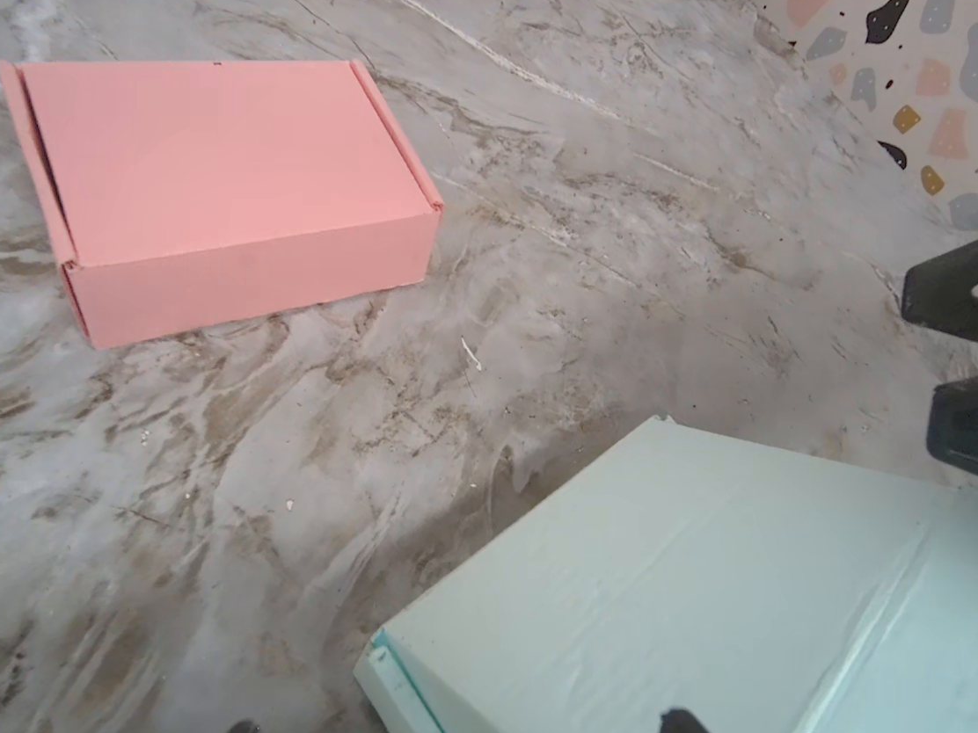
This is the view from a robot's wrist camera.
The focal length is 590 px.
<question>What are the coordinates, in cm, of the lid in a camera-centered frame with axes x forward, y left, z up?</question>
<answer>(16.3, -6.0, -4.5)</answer>
